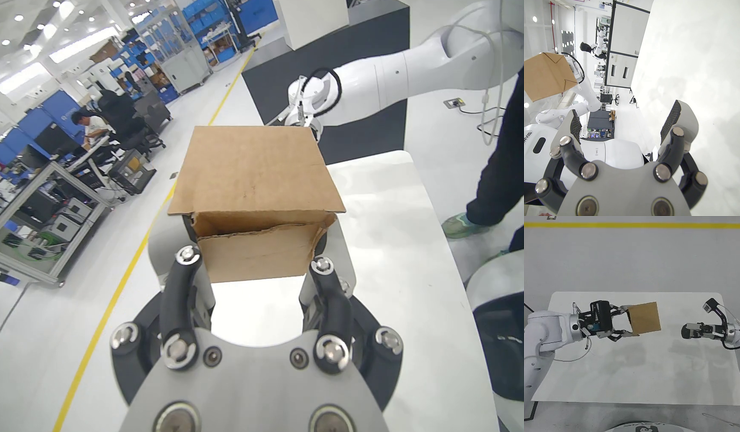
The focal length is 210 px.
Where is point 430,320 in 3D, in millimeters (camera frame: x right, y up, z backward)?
(295, -182, -346)

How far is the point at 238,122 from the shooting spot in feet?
9.473

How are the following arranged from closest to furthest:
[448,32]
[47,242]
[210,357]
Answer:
[210,357] < [448,32] < [47,242]

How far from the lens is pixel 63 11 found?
14.929 ft

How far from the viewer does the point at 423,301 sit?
36.7 cm

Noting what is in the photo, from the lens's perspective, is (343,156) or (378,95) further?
(343,156)

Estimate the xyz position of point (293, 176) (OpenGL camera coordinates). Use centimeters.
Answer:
(1.7, 2.1, -10.8)

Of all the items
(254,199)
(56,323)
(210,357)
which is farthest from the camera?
(56,323)

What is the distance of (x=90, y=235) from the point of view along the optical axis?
2643 millimetres

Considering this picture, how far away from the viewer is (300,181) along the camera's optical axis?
107 millimetres

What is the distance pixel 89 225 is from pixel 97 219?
38.3 centimetres

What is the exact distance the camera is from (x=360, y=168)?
615mm

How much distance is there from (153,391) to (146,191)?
3.136 metres

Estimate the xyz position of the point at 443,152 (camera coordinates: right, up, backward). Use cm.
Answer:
(120.8, 41.9, -131.5)

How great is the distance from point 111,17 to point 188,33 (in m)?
2.603

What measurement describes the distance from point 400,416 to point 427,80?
0.549 meters

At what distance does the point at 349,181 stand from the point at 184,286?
0.615 m

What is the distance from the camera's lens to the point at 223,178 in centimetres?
10.4

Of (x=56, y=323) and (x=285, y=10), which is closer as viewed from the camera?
(x=285, y=10)

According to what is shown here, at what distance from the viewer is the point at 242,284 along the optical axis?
0.544 metres

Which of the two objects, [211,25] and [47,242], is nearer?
[47,242]

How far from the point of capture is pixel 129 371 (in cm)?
6.3

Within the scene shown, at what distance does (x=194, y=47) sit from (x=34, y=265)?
238.26 inches
